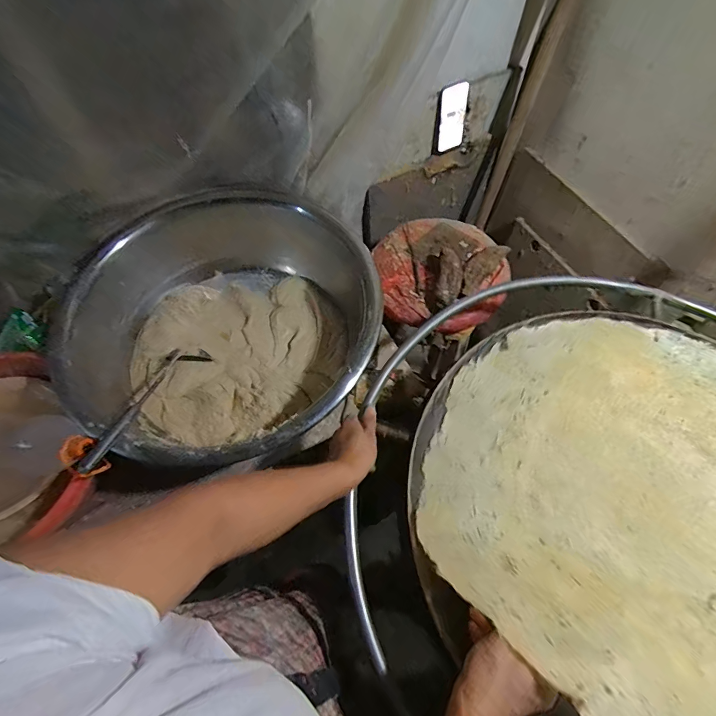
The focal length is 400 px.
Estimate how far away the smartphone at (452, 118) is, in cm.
99.7
